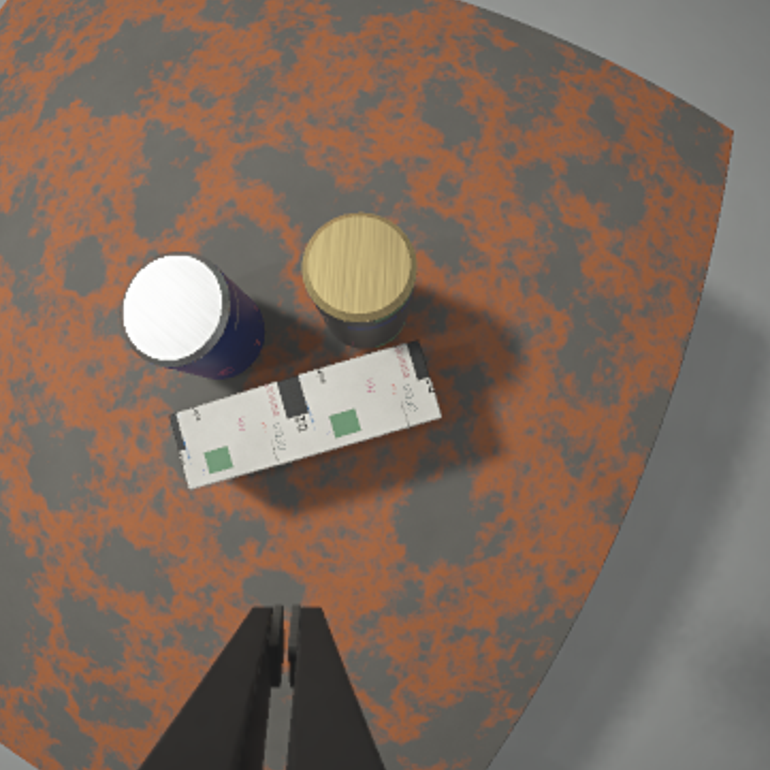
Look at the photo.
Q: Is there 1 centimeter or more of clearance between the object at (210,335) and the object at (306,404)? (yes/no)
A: Yes
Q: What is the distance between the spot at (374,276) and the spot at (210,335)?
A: Around 10 centimeters
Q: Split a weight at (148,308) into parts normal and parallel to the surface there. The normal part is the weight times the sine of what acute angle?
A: Around 90°
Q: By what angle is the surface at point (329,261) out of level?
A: Around 0°
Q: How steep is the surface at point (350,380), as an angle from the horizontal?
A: Around 0°
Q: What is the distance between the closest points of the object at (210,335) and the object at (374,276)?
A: Around 5 centimeters
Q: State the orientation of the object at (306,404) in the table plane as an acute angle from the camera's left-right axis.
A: Around 17°
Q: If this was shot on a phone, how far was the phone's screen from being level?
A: Around 4°
